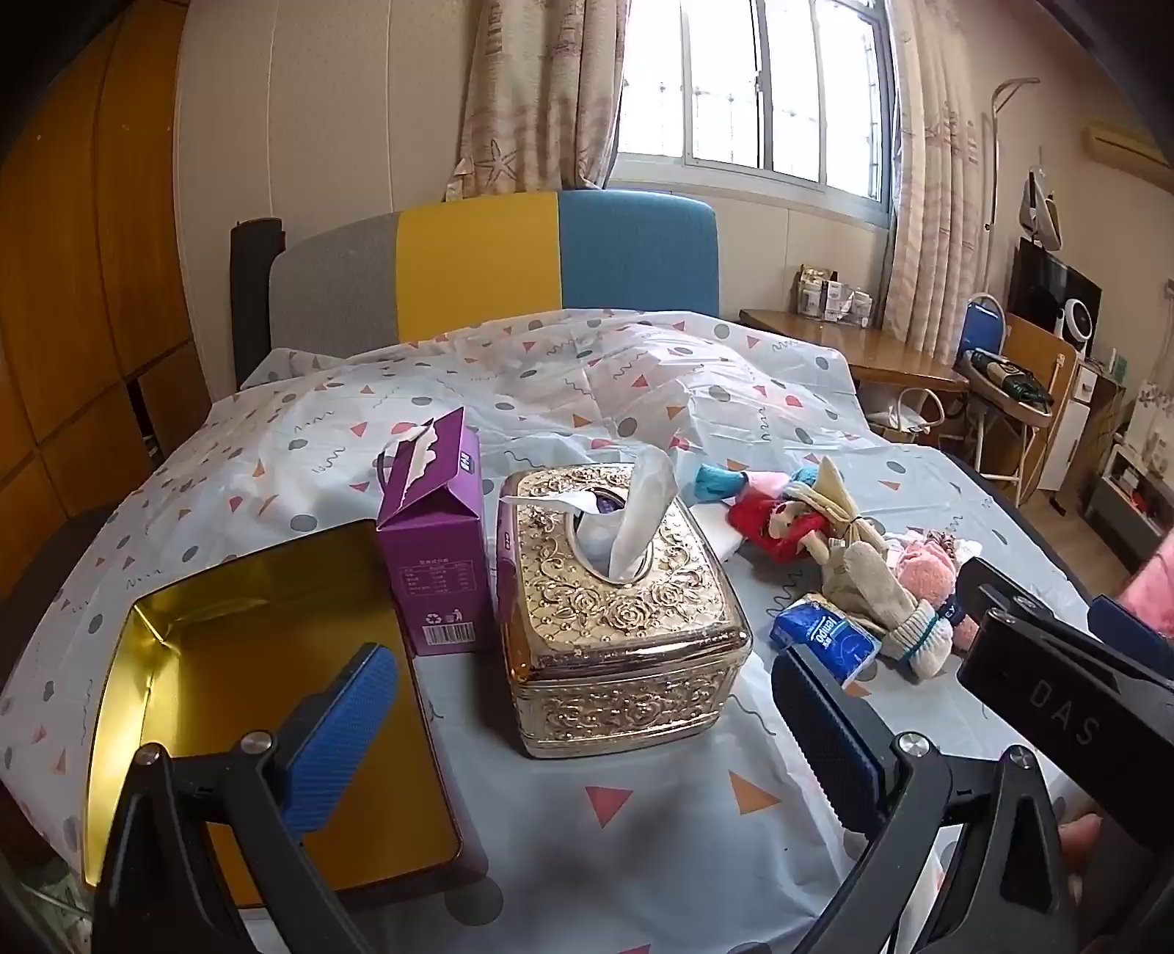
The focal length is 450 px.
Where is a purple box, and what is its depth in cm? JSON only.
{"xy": [430, 521], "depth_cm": 23.6}
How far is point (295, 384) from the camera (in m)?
0.753
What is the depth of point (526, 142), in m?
0.843
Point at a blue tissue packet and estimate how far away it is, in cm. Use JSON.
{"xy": [813, 624], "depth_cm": 28.7}
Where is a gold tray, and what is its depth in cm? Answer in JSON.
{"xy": [218, 654], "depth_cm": 27.6}
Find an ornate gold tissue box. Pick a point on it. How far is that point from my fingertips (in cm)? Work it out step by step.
Where the fingertips would meet: pixel (582, 630), depth: about 13.1 cm
Ornate gold tissue box: pixel (613, 667), depth: about 19.1 cm
Ahead = object depth - fingertip depth = 19.1 - 13.1 = 6.0 cm
Right of the fingertips: about 1.4 cm
Down from the fingertips: about 3.4 cm
Straight-line distance = sqrt(ahead^2 + right^2 + down^2) = sqrt(6.0^2 + 1.4^2 + 3.4^2) = 7.0 cm
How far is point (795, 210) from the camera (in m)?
1.072
